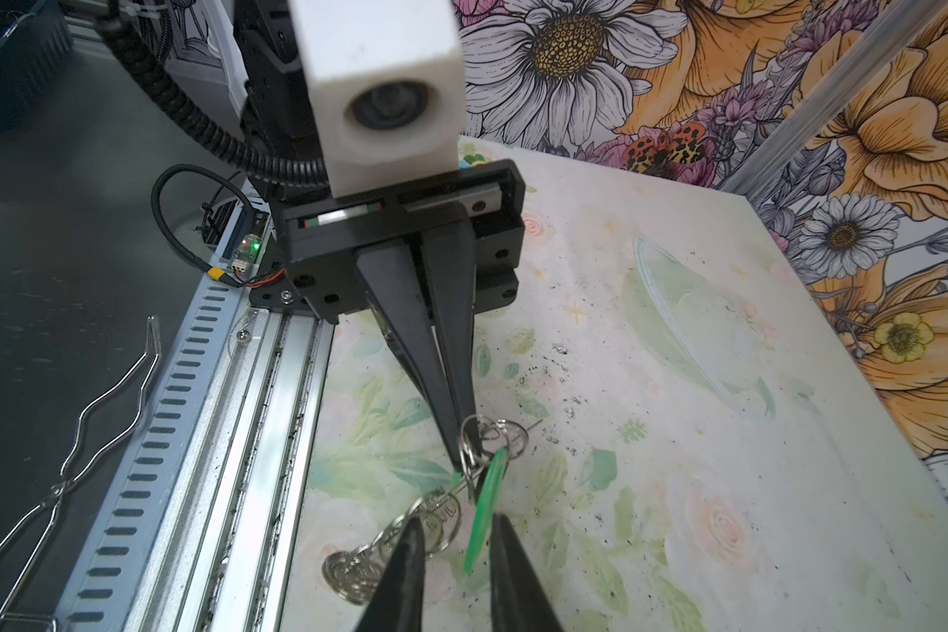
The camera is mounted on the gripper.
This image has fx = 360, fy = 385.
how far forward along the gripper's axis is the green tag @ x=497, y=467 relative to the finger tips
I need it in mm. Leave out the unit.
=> 22
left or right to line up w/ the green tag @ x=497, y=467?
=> right
